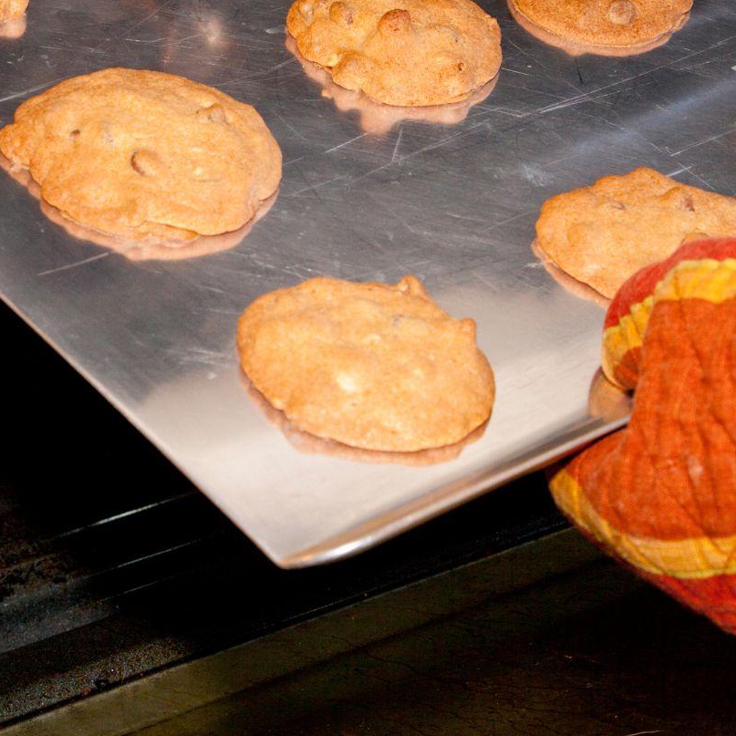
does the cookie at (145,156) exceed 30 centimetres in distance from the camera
yes
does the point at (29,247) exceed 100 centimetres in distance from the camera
no
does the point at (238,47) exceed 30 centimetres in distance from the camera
yes
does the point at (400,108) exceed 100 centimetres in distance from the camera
no
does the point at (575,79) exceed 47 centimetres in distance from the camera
yes
